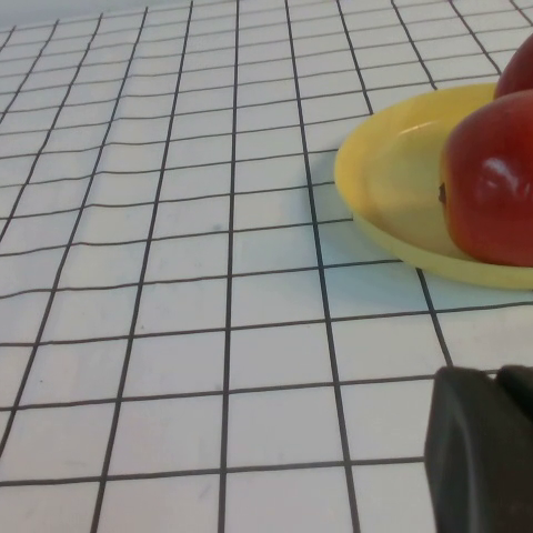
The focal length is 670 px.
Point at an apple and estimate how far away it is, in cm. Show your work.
Pixel: (520, 179)
Endpoints: (513, 92), (513, 265)
Span in pixels = 265 - 92 = 173 px
Real span: about 7.4 cm
Depth = focal length * real span / span in pixels = 670 * 7.4 / 173 = 28.7 cm
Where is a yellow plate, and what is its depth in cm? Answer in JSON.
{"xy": [381, 179], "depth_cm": 39.6}
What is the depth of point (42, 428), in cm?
29.3
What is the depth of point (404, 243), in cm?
31.7
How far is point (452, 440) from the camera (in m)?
0.10
